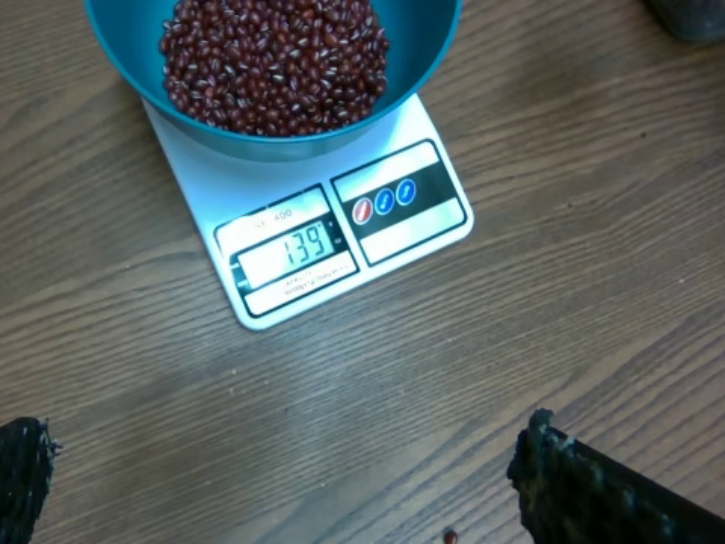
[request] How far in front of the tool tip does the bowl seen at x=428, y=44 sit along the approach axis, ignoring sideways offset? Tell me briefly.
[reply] 7.4 inches ahead.
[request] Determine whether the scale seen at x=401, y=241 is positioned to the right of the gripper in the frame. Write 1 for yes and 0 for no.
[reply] 1
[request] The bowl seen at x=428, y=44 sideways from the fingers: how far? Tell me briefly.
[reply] It's 2.6 inches to the right.
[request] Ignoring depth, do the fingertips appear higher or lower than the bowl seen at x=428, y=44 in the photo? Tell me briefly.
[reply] In the photo, the fingertips appear lower than the bowl seen at x=428, y=44.
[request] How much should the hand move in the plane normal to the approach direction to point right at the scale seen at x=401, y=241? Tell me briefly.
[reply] Move 2.5 inches to the right and 1.5 inches down.
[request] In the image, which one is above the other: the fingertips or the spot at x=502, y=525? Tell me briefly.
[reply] The fingertips appear above the spot at x=502, y=525 in the image.
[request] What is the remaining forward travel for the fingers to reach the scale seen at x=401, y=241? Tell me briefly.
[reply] The scale seen at x=401, y=241: 7.7 inches.
